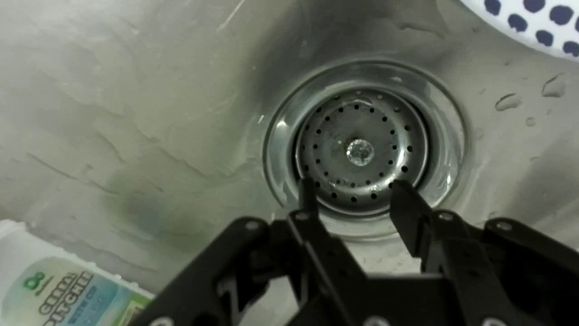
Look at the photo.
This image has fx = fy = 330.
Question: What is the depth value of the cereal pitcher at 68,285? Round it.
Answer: 18 cm

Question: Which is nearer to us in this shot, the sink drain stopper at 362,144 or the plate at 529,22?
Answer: the plate

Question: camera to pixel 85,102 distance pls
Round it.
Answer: 17 cm

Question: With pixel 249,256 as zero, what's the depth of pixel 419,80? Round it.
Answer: 6 cm

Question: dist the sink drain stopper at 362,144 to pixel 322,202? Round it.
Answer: 4 cm

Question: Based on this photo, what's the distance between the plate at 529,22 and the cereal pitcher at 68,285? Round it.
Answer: 25 cm

